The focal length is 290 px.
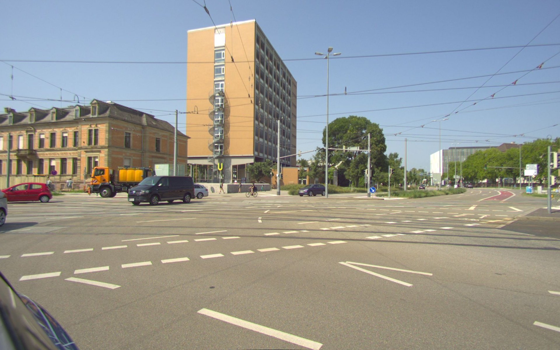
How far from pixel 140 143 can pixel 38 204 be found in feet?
101

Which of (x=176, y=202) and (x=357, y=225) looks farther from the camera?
(x=176, y=202)

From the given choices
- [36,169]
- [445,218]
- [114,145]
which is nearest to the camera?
[445,218]

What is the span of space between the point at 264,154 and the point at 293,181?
1093cm

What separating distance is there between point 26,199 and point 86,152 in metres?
26.9

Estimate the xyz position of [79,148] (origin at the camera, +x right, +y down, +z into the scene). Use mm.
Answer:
(-30159, -3793, 44783)

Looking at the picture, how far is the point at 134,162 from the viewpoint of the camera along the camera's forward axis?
48.3 m

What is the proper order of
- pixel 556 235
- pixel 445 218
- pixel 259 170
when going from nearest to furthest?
pixel 556 235 → pixel 445 218 → pixel 259 170

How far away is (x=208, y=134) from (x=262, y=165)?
1578cm

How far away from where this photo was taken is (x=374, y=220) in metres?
12.5

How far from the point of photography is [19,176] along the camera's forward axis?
1972 inches

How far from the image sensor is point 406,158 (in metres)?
37.0

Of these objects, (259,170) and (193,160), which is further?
(193,160)

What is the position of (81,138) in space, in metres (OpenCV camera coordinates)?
(-29.94, -5.33, 44.89)

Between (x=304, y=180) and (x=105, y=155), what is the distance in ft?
134

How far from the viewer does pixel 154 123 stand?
5390cm

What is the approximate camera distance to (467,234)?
9039 millimetres

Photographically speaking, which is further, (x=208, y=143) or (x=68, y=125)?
(x=208, y=143)

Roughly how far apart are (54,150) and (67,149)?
295 centimetres

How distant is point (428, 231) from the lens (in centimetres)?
966

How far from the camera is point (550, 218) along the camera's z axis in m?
12.9

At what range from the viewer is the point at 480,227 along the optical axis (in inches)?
412

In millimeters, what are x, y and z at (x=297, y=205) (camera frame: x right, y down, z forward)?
(1556, 2209, 20815)
